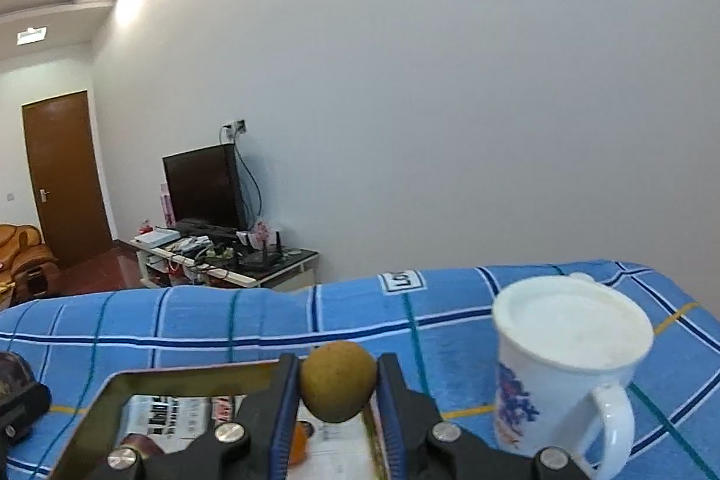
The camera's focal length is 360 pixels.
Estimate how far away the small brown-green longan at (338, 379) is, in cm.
11.6
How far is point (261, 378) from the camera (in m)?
0.254
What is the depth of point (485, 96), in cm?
93.5
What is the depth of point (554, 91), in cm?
79.0
